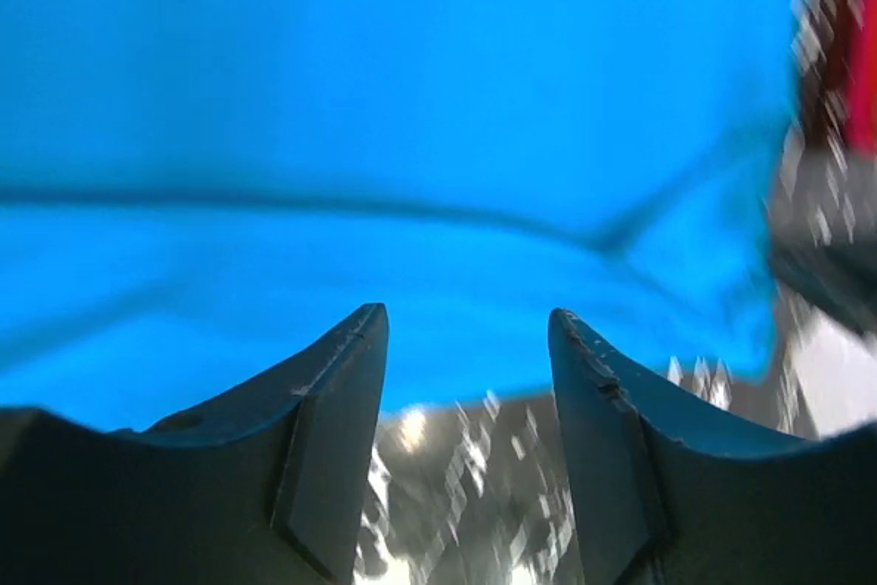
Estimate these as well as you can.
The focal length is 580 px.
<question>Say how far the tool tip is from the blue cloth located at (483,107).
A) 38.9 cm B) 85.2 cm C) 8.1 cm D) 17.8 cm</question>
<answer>D</answer>
